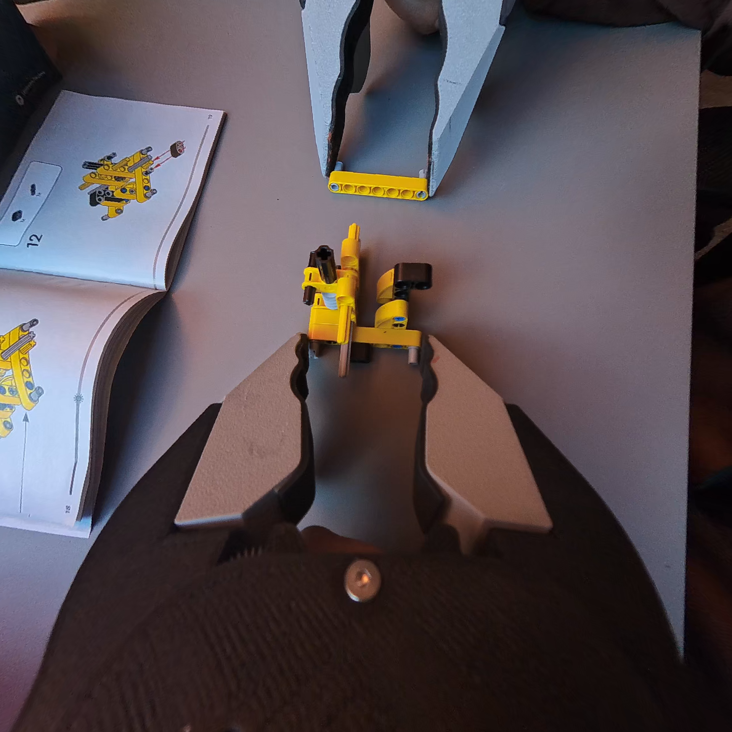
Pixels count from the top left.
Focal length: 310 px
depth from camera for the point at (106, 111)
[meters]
Approx. 0.186 m
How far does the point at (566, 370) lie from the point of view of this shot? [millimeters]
Approx. 152 mm
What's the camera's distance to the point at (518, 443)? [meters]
Approx. 0.079 m
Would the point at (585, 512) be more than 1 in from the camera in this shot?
Yes
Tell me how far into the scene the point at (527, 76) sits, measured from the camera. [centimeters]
Approx. 19.5 cm
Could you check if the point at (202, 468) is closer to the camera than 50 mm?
No
